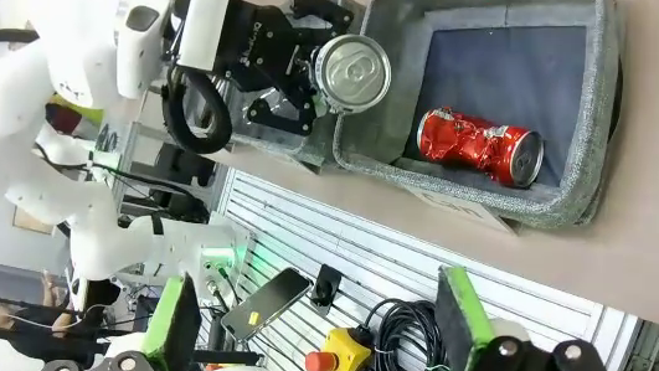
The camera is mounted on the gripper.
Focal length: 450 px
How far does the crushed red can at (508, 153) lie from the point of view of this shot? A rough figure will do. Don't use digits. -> Thirty-seven centimetres.
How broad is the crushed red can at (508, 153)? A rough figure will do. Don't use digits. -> Four centimetres.
